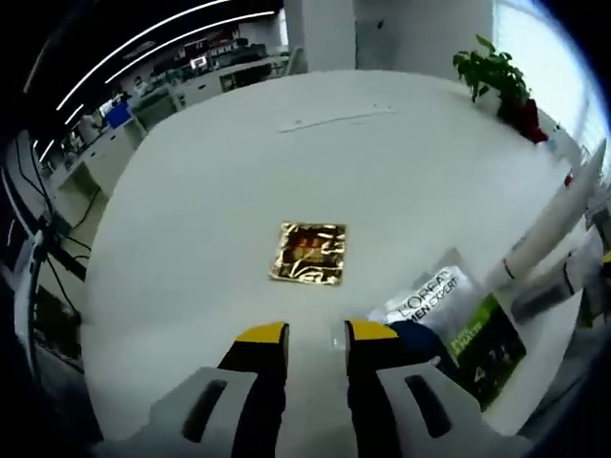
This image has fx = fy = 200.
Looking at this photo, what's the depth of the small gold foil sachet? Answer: 0.185 m
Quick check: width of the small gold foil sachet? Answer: 0.061 m
